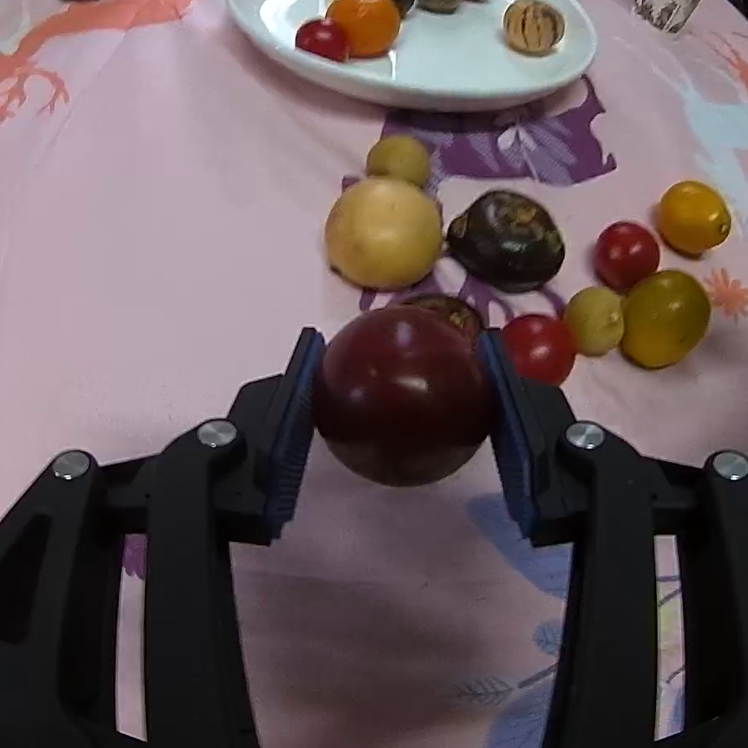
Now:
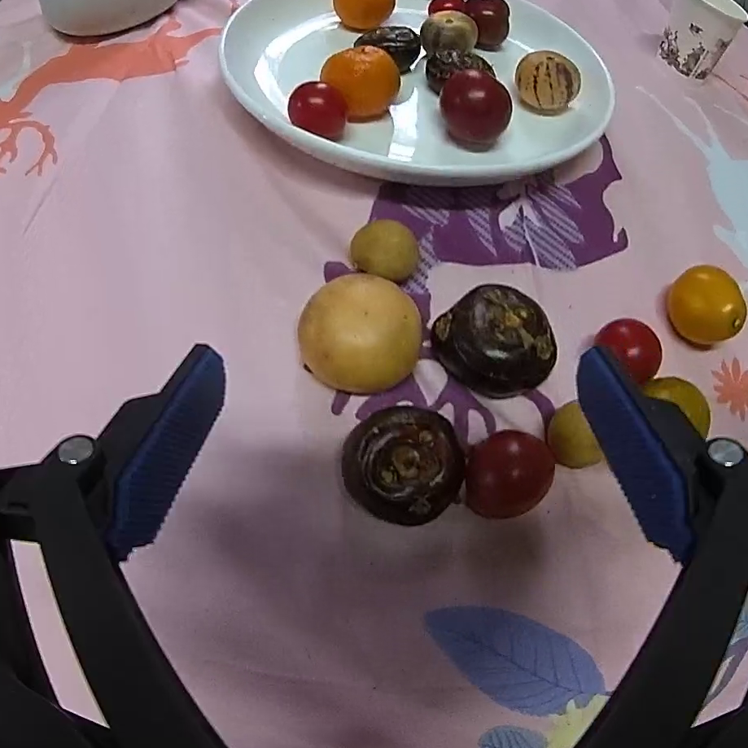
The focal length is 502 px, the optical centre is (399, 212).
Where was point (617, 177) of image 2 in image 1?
[601, 110]
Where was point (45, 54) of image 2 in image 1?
[45, 12]
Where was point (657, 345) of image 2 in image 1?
[655, 244]
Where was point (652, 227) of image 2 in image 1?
[637, 153]
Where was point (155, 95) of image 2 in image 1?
[162, 40]
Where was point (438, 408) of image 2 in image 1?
[462, 298]
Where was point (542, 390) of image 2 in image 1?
[552, 285]
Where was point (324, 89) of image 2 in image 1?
[330, 26]
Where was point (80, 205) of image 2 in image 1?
[96, 138]
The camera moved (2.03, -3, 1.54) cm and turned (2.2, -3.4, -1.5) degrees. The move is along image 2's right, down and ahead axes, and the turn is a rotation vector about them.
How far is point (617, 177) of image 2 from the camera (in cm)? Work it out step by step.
In image 1: (601, 110)
Lens distortion: too large to triangulate
Depth ≈ 28.6 cm
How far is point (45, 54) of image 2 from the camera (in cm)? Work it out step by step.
In image 1: (45, 12)
Lens distortion: too large to triangulate
Depth ≈ 31.2 cm
